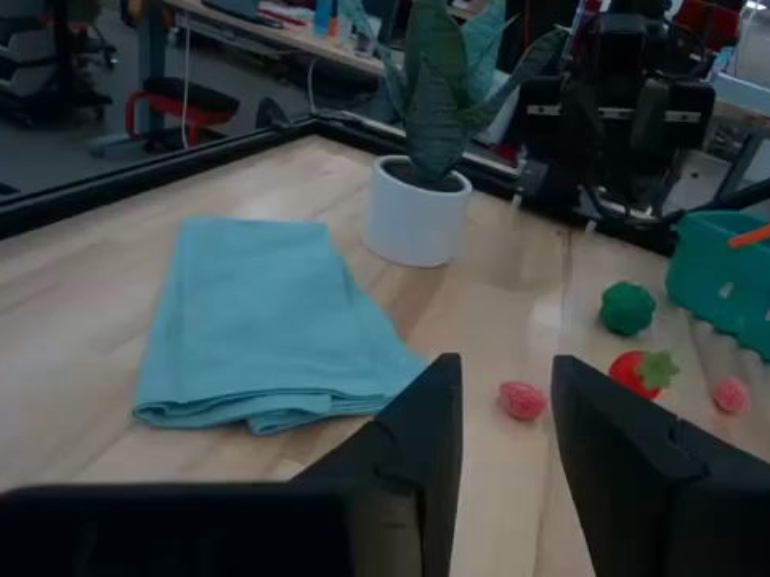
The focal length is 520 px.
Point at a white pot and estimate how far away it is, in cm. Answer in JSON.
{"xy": [413, 231], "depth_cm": 46.4}
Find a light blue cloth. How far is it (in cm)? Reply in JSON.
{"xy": [276, 351], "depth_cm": 31.0}
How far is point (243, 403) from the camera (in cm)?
27.0
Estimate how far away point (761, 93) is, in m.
2.154
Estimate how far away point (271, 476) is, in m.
0.252
